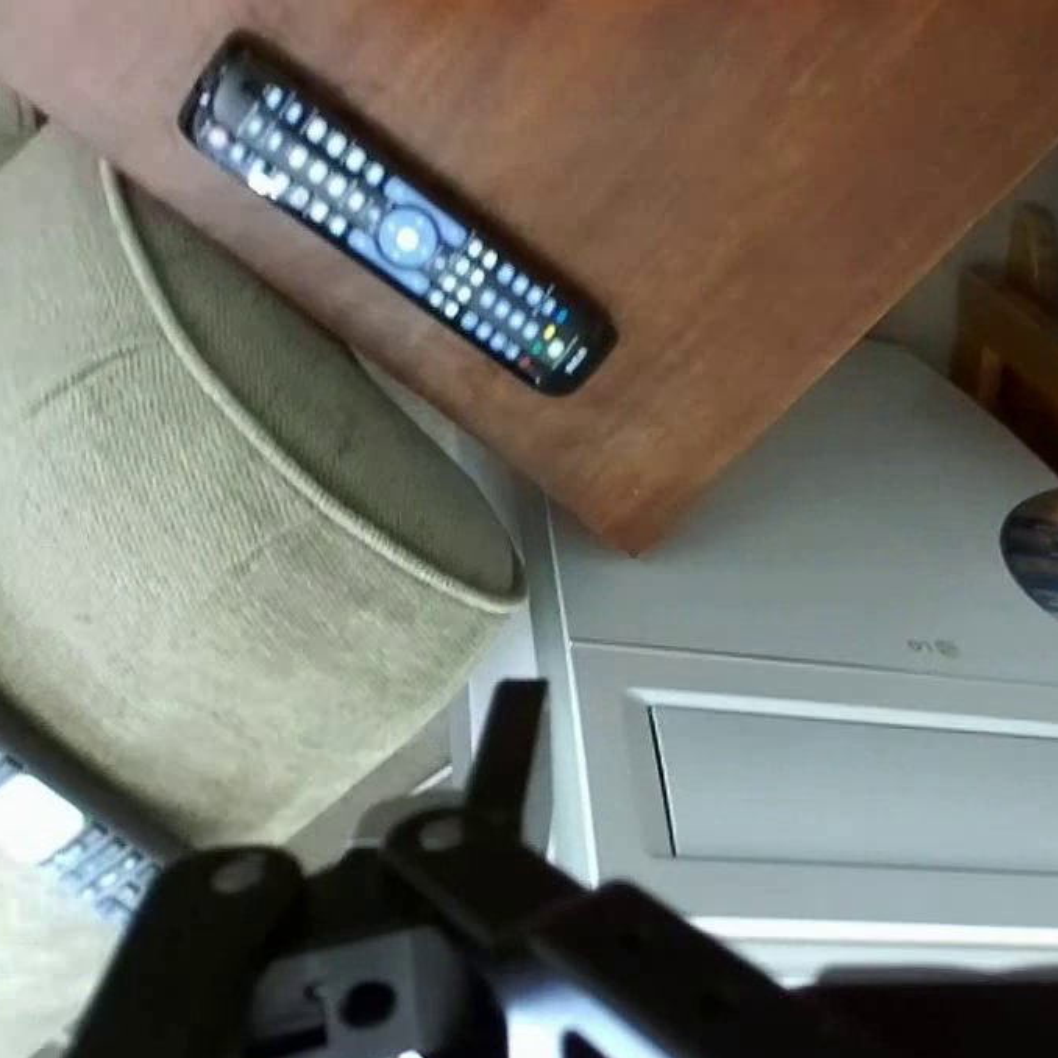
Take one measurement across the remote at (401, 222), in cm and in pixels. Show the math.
Actual size ≈ 20.9 cm
Edge pixels: (201, 77), (596, 364)
Size in pixels = sqrt((596 - 201)^2 + (364 - 77)^2) = 488 px
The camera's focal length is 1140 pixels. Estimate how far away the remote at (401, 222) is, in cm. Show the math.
Depth = focal length * actual size / size in pixels = 1140 * 20.9 / 488 = 48.8 cm
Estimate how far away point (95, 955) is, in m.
0.583
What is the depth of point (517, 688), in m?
0.150
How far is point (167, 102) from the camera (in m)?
0.487
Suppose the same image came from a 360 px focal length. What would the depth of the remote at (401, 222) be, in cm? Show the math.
Depth = focal length * actual size / size in pixels = 360 * 20.9 / 488 = 15.4 cm
